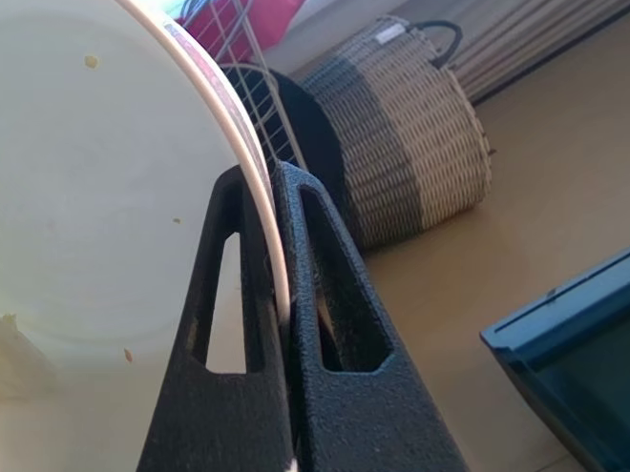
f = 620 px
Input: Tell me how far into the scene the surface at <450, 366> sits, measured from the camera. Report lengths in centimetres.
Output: 99.7 centimetres
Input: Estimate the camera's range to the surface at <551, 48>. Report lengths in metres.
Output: 1.531 metres
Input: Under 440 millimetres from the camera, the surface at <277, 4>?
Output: no
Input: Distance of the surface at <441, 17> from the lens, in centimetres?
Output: 141.0 centimetres
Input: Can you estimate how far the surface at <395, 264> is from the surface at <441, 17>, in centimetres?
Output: 58.6 centimetres
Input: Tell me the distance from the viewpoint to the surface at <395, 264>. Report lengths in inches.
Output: 48.2 inches
